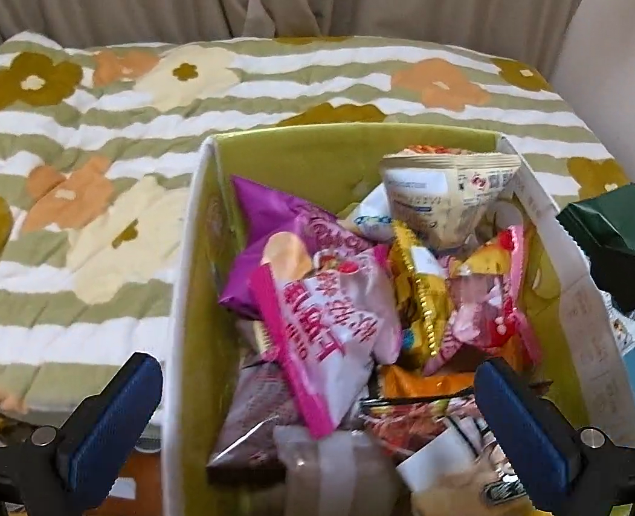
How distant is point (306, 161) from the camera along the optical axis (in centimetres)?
28.9

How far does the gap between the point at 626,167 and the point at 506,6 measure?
729 mm

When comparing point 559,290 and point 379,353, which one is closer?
point 379,353

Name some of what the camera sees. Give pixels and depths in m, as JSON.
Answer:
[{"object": "green box", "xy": [199, 258], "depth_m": 0.215}]

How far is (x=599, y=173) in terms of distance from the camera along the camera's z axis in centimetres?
73.8

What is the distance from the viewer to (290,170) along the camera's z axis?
29.1 centimetres

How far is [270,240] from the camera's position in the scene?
248mm

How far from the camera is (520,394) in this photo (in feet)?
0.269

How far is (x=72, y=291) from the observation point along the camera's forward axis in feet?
1.646

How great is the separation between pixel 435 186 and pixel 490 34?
1373 mm

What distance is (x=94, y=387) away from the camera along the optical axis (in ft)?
1.370

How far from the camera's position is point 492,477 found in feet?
0.402

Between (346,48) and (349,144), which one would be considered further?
(346,48)

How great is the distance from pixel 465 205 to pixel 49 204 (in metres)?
0.712

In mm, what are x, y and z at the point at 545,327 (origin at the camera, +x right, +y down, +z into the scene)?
(172, 53, 240)

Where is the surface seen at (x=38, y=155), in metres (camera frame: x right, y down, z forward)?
(-0.600, -0.218, 0.616)

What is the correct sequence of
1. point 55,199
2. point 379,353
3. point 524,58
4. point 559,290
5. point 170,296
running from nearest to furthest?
point 379,353, point 559,290, point 170,296, point 55,199, point 524,58

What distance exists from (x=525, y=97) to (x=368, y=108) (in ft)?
1.778
